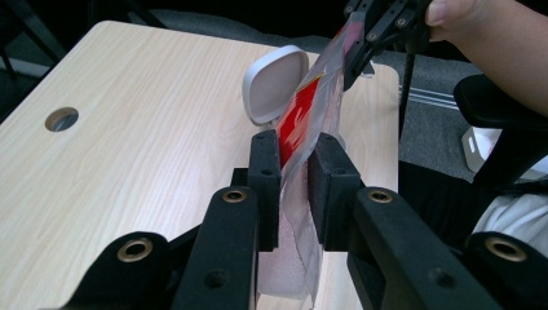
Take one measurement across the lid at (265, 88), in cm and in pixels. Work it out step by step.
Physical span ≈ 7.8 cm
Opposite edges: (249, 117), (292, 45)
Span in pixels = √((292 − 249)² + (117 − 45)²) = 84 px
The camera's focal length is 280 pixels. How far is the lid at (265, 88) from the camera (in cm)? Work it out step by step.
Depth = focal length × physical span ÷ span in pixels = 280 × 7.8 ÷ 84 = 26.0 cm
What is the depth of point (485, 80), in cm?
40.0
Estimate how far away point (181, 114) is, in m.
0.442
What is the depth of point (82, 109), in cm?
44.7
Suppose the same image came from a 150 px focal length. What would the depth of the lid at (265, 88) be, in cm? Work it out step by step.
Depth = focal length × physical span ÷ span in pixels = 150 × 7.8 ÷ 84 = 13.9 cm
